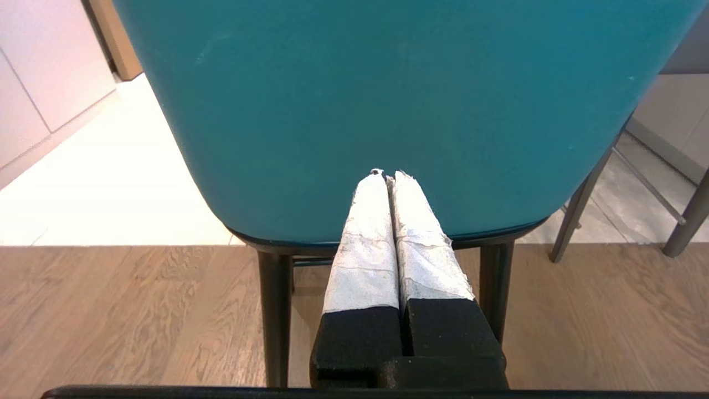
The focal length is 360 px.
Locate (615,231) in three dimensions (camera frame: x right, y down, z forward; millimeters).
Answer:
(846, 89, 1164)

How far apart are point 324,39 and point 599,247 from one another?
1.22 m

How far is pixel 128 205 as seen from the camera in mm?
1276

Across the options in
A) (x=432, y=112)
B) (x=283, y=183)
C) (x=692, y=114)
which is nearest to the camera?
(x=432, y=112)

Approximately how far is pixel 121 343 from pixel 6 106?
46.47 inches

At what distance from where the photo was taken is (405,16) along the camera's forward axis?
0.606 ft

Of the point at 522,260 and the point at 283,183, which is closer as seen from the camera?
the point at 283,183

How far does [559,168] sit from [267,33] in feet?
0.78

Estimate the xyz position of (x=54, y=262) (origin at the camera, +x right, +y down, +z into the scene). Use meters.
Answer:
(-0.909, 0.176, 1.073)

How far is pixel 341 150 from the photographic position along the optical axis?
247mm

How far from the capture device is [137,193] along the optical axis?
1.34 meters

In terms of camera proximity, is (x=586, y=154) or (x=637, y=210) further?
(x=637, y=210)

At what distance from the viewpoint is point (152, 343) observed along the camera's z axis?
0.87 meters

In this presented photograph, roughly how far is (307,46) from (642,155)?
183.0 centimetres

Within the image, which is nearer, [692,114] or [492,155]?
[492,155]

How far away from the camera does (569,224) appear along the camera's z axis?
3.226 ft

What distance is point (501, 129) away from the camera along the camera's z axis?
0.24 metres

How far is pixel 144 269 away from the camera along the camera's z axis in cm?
105.0

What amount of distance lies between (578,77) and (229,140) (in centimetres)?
22.8

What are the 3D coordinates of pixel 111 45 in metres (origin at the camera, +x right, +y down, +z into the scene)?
(-1.488, -0.962, 2.169)

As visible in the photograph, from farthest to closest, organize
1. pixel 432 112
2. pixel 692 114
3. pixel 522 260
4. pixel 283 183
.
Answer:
1. pixel 692 114
2. pixel 522 260
3. pixel 283 183
4. pixel 432 112

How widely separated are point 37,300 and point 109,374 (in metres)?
0.36

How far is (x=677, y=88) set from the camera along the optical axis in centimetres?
136.9
